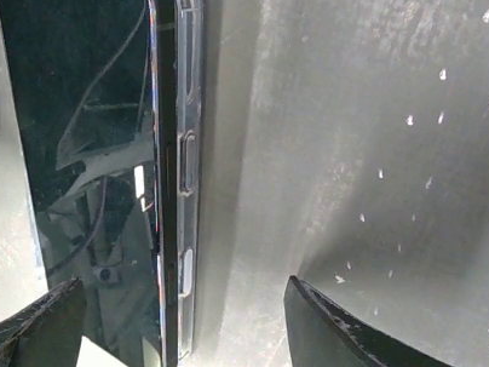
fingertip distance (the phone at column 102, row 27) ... 8.0 cm
